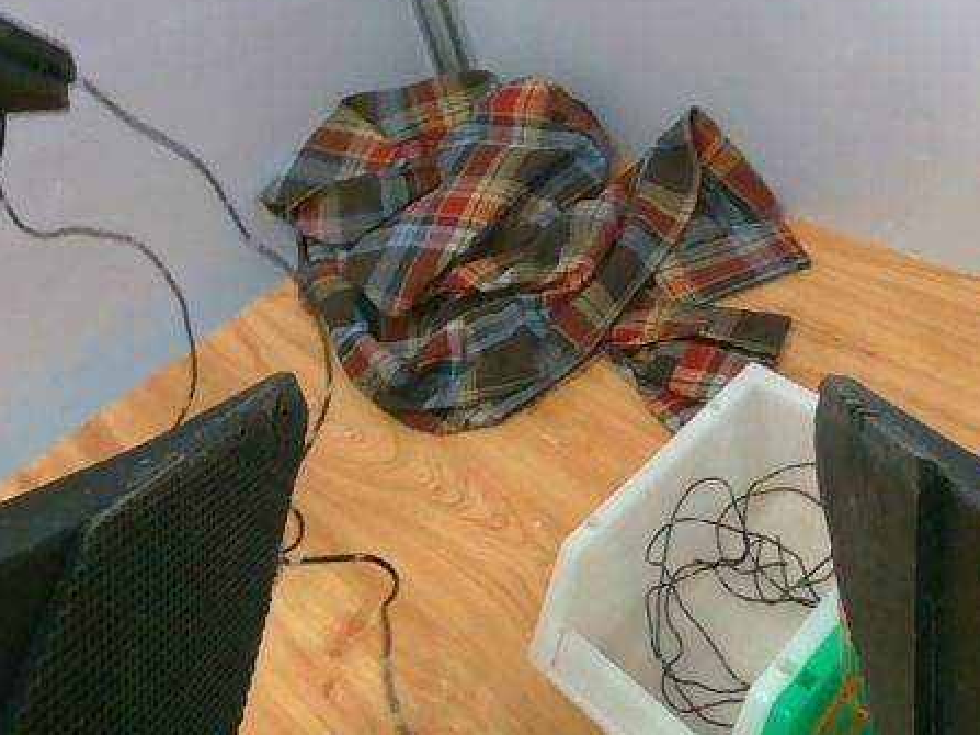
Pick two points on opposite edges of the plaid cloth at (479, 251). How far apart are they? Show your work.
Physical span ≈ 39.1 cm
Opposite edges: (302, 253), (801, 248)
Span in pixels = √((801 - 302)² + (253 - 248)²) = 499 px
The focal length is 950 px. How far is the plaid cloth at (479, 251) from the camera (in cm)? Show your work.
Depth = focal length × physical span / span in pixels = 950 × 39.1 / 499 = 74.4 cm
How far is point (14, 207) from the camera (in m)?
0.664
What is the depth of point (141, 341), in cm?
76.4
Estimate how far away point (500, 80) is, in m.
0.868
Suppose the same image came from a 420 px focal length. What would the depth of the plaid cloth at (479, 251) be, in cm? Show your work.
Depth = focal length × physical span / span in pixels = 420 × 39.1 / 499 = 32.9 cm
